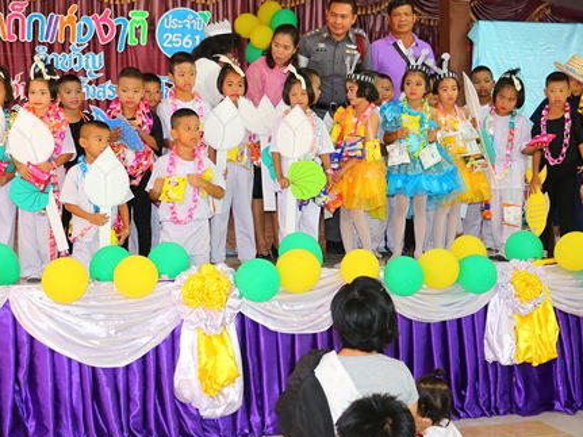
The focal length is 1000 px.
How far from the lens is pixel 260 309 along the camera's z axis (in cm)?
402

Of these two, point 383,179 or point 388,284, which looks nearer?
point 388,284

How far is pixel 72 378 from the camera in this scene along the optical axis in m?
3.83

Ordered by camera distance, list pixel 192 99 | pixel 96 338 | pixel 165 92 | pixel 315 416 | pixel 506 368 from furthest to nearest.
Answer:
1. pixel 165 92
2. pixel 192 99
3. pixel 506 368
4. pixel 96 338
5. pixel 315 416

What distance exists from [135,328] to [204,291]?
0.31 metres

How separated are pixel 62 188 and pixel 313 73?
63.5 inches

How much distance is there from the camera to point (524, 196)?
5.90 m

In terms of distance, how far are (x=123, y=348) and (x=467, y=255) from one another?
1571 mm

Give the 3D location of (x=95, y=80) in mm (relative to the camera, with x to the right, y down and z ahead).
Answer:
(-1814, -1276, 9181)

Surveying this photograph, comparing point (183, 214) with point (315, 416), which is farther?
point (183, 214)

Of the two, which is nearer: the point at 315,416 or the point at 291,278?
the point at 315,416

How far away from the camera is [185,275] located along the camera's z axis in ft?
12.8

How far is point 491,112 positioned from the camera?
5.84 meters

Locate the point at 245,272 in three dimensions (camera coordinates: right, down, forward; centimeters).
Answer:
(-18, 21, 391)

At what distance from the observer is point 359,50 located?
19.5 ft

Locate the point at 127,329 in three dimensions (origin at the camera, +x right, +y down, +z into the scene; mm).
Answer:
(-632, 429, 3853)

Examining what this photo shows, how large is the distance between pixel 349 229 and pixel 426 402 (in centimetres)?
224

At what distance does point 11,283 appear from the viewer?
406 cm

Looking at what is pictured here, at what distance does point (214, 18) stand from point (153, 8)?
1.93 feet

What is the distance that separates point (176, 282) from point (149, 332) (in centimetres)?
22

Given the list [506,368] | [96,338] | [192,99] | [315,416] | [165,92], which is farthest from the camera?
[165,92]

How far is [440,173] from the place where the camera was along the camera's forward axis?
5.33 m

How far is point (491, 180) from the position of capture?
18.7 feet
